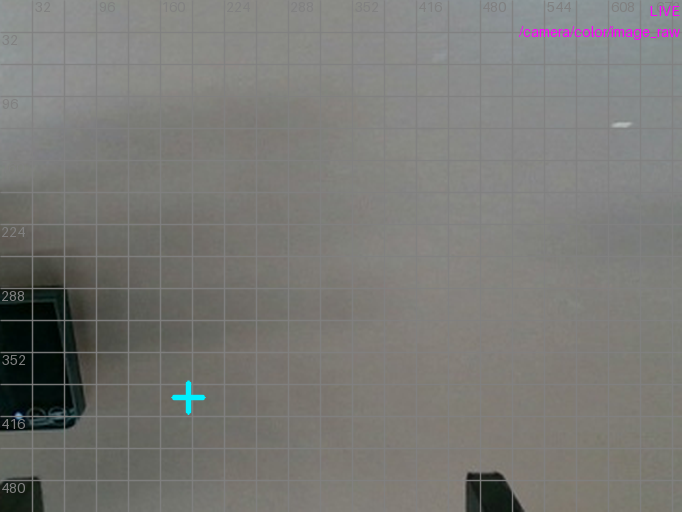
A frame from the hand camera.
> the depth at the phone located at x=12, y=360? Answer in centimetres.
From where the picture was taken, the phone located at x=12, y=360 is about 39.4 cm away.
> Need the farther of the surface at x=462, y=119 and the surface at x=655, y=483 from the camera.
Comparing how far the surface at x=462, y=119 and the surface at x=655, y=483 are from the camera, the farther is the surface at x=655, y=483.
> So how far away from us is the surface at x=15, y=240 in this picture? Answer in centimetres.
Along the camera's viewing axis, the surface at x=15, y=240 is 39.1 cm out.
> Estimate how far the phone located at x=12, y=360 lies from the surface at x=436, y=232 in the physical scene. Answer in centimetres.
distance from the surface at x=436, y=232 to the phone located at x=12, y=360 is roughly 24.5 cm
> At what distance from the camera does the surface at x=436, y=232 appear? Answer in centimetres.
The surface at x=436, y=232 appears at a camera distance of 38.7 cm.
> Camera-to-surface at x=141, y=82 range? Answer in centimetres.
The depth at the surface at x=141, y=82 is 36.5 cm.
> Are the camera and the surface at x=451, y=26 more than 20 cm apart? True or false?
True
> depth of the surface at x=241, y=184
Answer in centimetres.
The camera sees the surface at x=241, y=184 at a depth of 38.1 cm.
